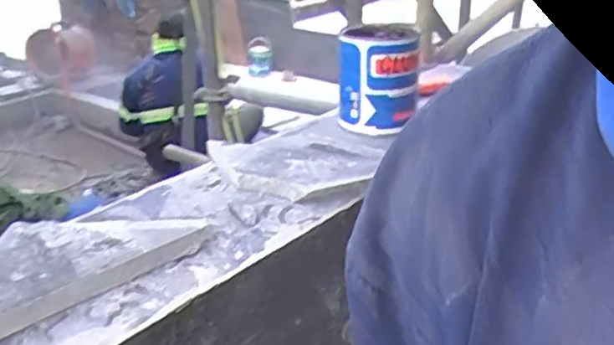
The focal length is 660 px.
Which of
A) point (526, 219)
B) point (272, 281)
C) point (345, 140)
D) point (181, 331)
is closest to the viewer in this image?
point (526, 219)

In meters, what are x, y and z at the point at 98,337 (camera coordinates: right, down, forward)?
(-0.155, 0.122, 0.487)

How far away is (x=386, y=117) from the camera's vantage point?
2.723 ft

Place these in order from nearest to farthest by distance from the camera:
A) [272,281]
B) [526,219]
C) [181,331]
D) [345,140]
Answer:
[526,219] → [181,331] → [272,281] → [345,140]

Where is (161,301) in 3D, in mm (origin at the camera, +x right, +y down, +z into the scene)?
(-118, 105, 532)

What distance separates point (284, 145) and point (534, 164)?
1.974ft

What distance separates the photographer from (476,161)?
241 millimetres

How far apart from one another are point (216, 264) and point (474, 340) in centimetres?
37.3

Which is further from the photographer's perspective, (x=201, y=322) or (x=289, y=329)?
(x=289, y=329)

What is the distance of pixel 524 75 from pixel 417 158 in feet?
0.170

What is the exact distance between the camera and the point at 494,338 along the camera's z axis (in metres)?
0.237

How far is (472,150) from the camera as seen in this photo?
0.245 metres

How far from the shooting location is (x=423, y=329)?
272mm

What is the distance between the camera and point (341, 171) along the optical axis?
29.17 inches

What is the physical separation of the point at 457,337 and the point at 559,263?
5.2 centimetres

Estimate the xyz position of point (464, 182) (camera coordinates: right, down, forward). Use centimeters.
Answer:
(5.8, 0.4, 24.3)

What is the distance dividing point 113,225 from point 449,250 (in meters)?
0.430

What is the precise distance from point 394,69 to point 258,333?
37.2cm

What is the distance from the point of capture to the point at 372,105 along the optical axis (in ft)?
2.701

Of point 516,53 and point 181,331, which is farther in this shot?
point 181,331

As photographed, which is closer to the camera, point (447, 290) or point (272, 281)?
point (447, 290)

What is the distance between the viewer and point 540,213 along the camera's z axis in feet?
0.744

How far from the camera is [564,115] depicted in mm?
225
